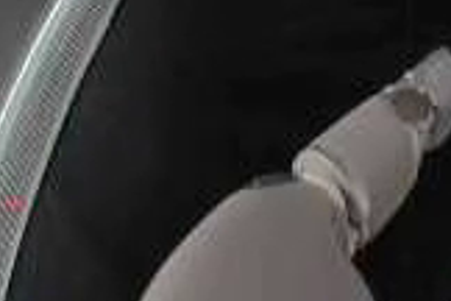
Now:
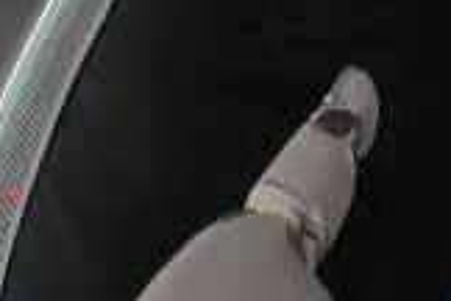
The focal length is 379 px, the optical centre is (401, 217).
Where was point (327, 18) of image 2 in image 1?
[326, 16]
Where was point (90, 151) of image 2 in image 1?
[93, 161]
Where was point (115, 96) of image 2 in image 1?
[117, 105]
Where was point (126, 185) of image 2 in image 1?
[128, 191]
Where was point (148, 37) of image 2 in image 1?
[150, 46]
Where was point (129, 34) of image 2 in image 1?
[131, 45]
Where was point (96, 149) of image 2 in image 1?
[98, 158]
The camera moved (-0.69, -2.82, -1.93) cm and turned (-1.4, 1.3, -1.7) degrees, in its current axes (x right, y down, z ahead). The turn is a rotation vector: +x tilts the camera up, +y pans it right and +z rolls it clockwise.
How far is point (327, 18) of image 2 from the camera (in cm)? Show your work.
Match in image 1: (326, 16)
Lens distortion: too large to triangulate
Depth by eye ≈ 84.7 cm
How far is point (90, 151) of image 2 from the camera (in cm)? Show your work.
Match in image 1: (93, 161)
Lens distortion: too large to triangulate
Depth by eye ≈ 92.9 cm
